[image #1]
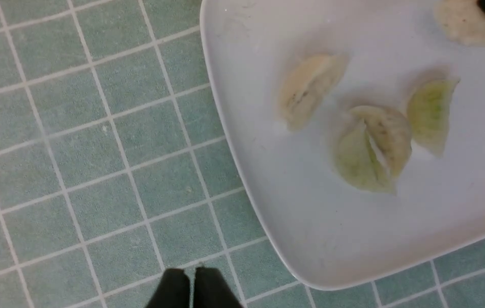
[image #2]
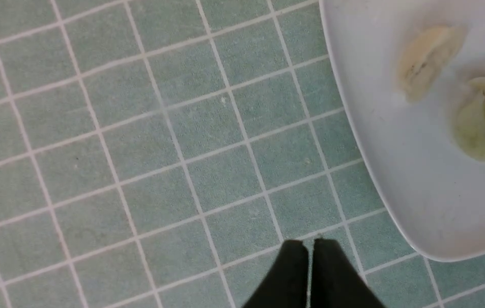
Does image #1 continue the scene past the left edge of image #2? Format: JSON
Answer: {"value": "no"}
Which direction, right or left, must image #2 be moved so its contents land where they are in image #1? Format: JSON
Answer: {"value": "left"}
